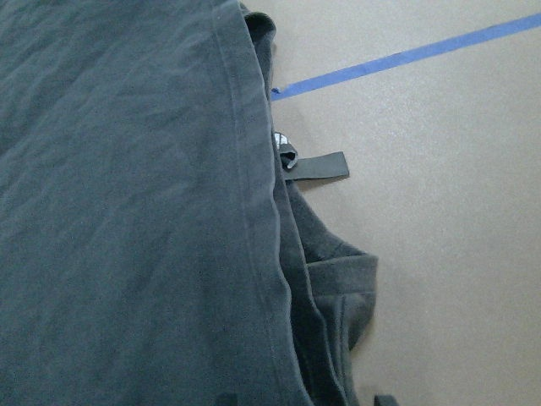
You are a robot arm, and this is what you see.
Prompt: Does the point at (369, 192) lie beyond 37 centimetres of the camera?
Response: no

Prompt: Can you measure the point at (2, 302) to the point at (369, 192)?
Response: 20.5 centimetres

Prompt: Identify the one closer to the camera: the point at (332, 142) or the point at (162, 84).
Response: the point at (332, 142)

